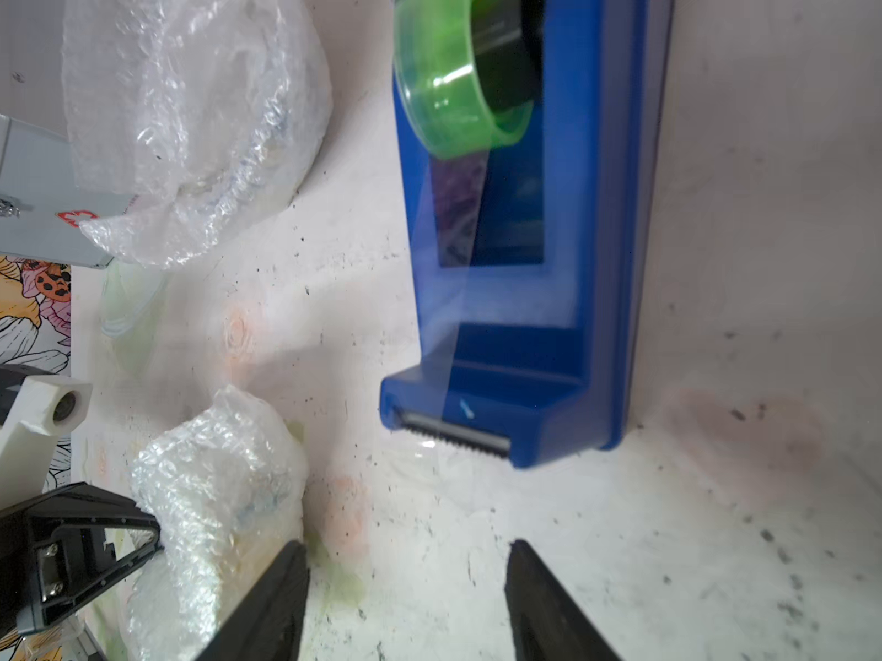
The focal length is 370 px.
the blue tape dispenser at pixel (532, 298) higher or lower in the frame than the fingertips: higher
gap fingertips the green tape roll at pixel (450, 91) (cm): 10.4
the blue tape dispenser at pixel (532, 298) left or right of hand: right
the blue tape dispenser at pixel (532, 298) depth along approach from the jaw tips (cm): 2.6
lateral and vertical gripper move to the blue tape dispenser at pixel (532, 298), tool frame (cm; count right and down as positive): 3.1, -5.5
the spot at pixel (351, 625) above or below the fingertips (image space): below
